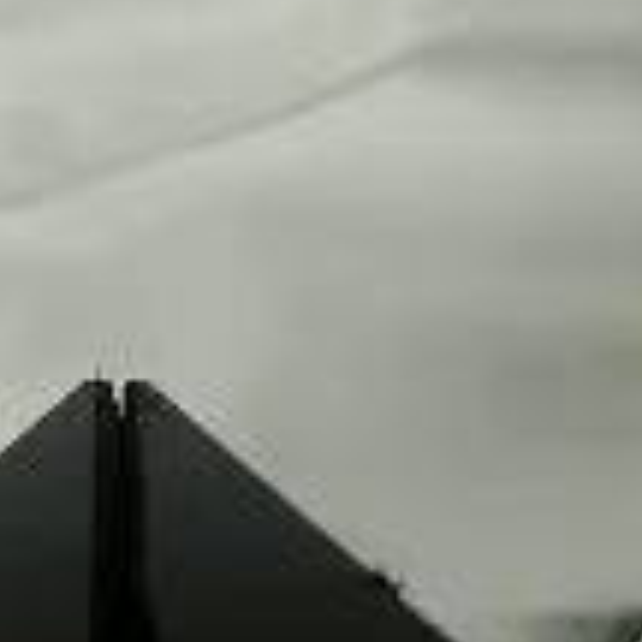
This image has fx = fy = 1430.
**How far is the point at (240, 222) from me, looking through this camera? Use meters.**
Around 0.338 metres.

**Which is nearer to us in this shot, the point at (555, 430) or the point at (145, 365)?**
The point at (145, 365).

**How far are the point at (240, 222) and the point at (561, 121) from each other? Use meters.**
Around 0.121 metres.

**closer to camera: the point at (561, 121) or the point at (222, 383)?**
The point at (222, 383).

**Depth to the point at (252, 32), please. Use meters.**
Around 0.332 metres.

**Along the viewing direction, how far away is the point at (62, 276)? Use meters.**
Around 0.305 metres.

